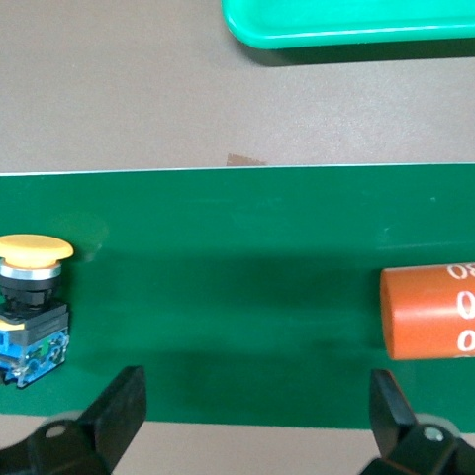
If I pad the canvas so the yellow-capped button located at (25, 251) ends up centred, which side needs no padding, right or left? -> Right.
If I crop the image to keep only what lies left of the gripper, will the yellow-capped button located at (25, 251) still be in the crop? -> Yes.
